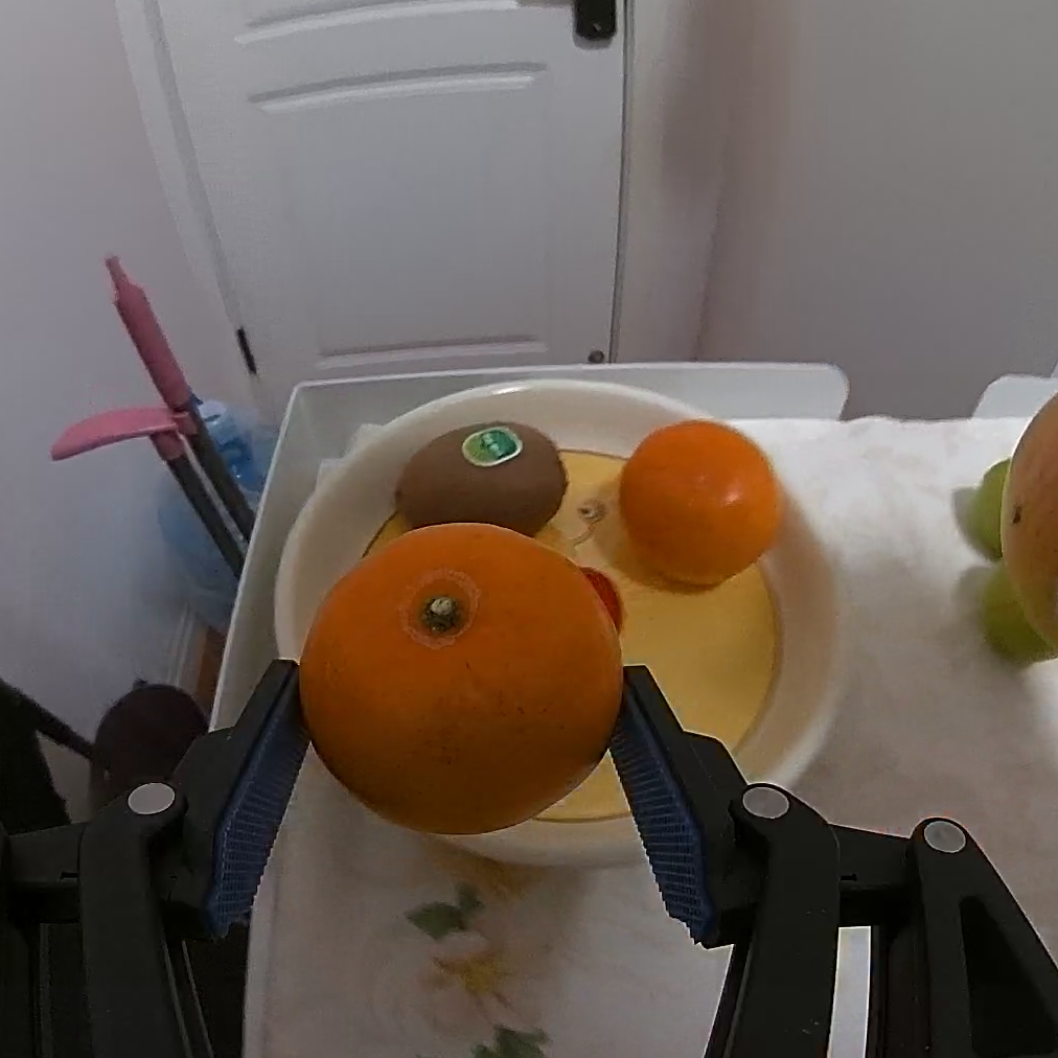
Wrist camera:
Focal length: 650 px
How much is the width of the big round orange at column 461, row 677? I'd put it at 5.1 centimeters.
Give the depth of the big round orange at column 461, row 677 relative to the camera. 8.8 centimeters from the camera.
